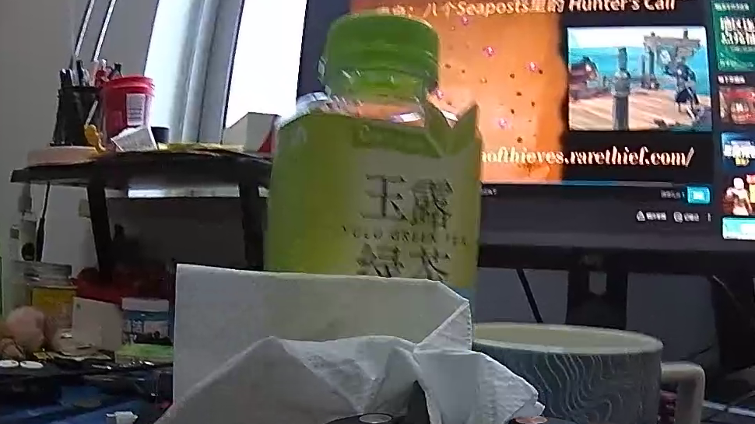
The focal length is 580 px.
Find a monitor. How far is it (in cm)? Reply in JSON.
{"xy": [685, 92], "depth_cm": 46.2}
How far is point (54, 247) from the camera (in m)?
0.777
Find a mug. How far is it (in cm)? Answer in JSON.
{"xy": [598, 380], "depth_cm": 17.7}
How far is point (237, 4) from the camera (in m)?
0.890
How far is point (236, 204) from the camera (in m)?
0.731
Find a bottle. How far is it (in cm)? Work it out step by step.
Position in the image: (373, 190)
Opposite edges: (276, 135), (480, 162)
Span in the image = √((480 - 276)² + (162 - 135)²) = 206 px
Actual span ≈ 6.4 cm
Distance from the camera = focal length · actual span / span in the image = 580 · 6.4 / 206 = 18.0 cm
